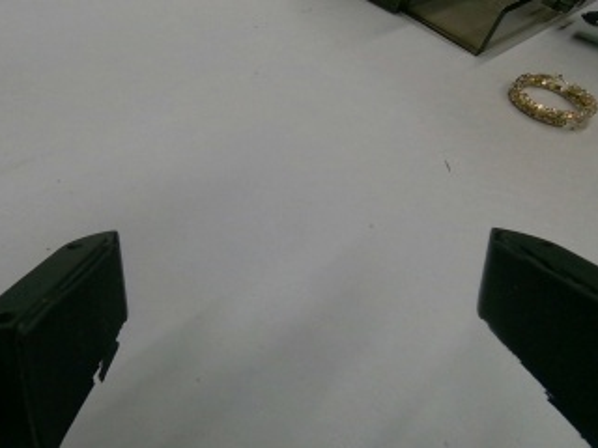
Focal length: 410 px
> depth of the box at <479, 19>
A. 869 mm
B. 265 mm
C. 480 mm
B
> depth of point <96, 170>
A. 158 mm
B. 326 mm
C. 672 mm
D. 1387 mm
A
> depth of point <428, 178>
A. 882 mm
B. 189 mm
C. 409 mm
B
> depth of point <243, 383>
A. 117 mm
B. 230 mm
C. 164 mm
A
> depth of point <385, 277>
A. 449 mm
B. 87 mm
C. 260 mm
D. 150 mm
D
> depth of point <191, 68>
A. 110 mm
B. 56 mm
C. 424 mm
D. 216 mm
D
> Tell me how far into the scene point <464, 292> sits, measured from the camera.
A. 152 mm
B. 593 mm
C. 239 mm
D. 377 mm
A
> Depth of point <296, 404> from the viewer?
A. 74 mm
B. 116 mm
B
